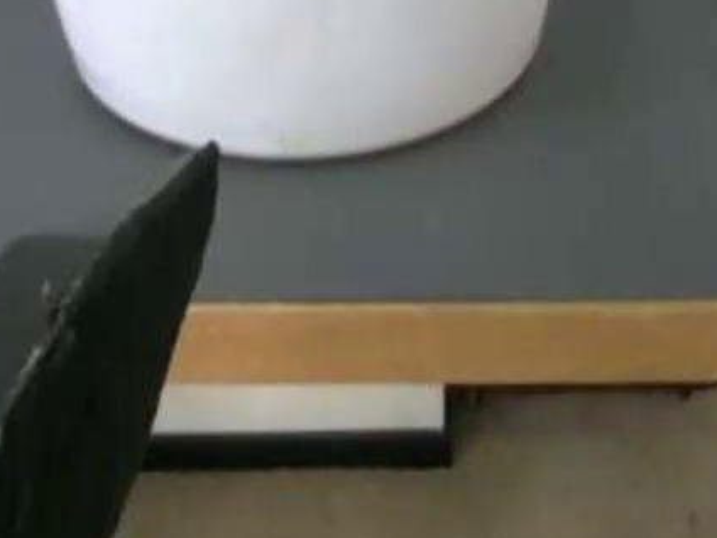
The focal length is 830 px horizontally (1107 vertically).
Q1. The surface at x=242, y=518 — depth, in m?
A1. Approximately 1.202 m.

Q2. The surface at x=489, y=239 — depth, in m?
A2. Approximately 0.256 m.

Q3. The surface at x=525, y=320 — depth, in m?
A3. Approximately 0.240 m.

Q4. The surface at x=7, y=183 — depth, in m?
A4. Approximately 0.284 m.

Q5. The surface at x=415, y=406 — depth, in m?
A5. Approximately 1.239 m.

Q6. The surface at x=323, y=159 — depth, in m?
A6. Approximately 0.286 m.

